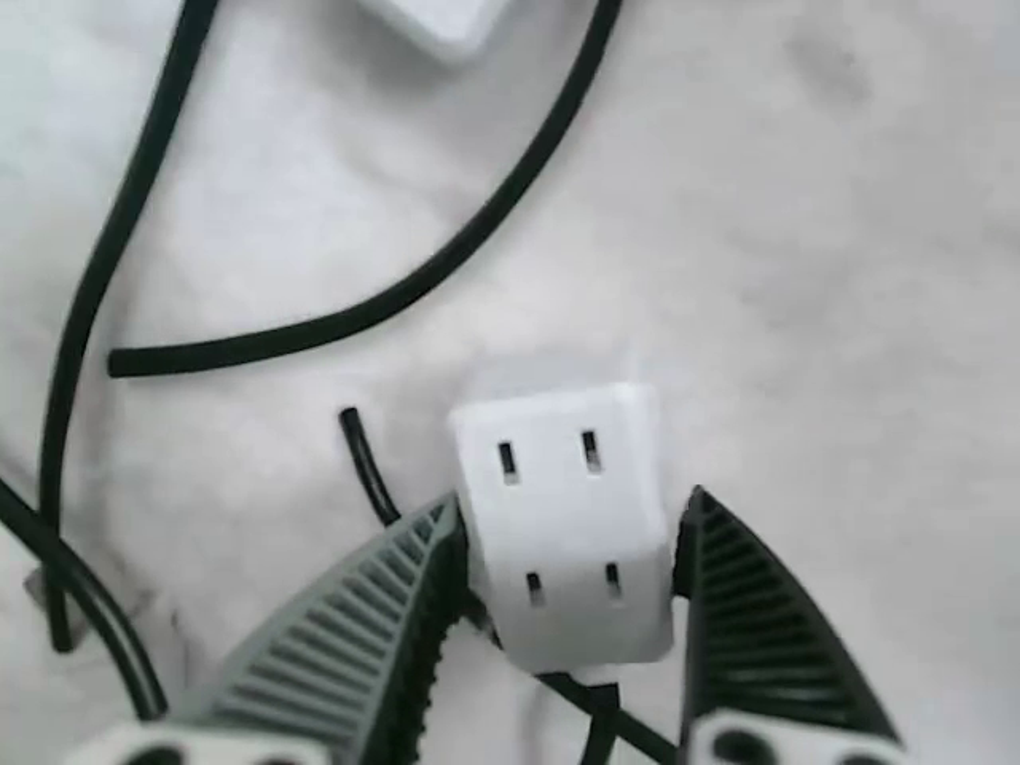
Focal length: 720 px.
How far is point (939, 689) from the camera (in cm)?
14.1
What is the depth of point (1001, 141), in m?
0.108
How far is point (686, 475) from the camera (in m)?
0.129
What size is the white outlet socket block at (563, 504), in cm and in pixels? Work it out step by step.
Real size ≈ 4.9 cm
Edges: (546, 357), (582, 666)
Size in pixels = sqrt((582 - 546)^2 + (666 - 357)^2) = 311 px
